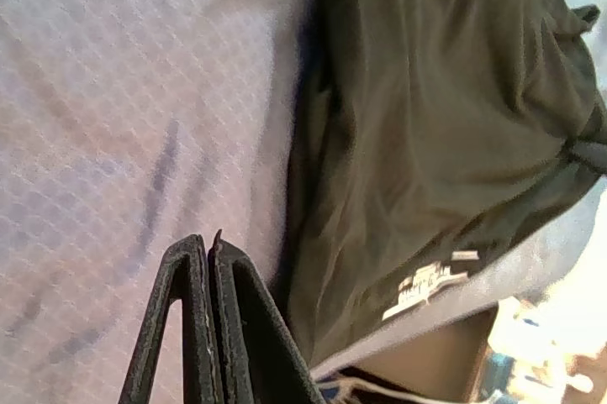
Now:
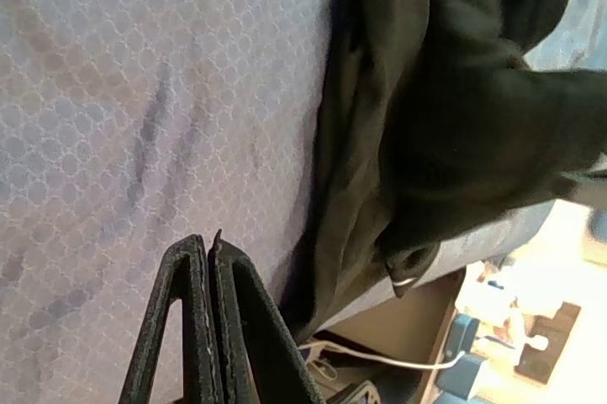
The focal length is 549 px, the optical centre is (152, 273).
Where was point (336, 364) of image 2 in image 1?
[366, 402]
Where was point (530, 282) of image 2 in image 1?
[567, 320]
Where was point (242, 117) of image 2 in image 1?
[249, 166]
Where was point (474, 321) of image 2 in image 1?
[509, 359]
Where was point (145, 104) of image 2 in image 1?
[155, 157]
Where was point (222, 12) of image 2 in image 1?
[226, 73]
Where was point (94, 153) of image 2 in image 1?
[107, 203]
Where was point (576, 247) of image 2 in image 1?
out of view
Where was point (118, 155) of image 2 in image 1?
[129, 205]
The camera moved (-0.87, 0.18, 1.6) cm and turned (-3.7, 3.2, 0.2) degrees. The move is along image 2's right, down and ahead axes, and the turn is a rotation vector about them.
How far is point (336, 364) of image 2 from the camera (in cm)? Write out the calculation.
In image 1: (366, 402)
Lens distortion: small
Without the rotation = (366, 402) rotated by (3.7, -3.2, -0.2) degrees = (329, 362)
Disparity in x = 329 - 336 = -7 px, too small to triangulate
Depth ≈ 140.5 cm
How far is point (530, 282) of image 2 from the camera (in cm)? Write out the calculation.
In image 1: (567, 320)
Lens distortion: too large to triangulate
Depth ≈ 136.9 cm
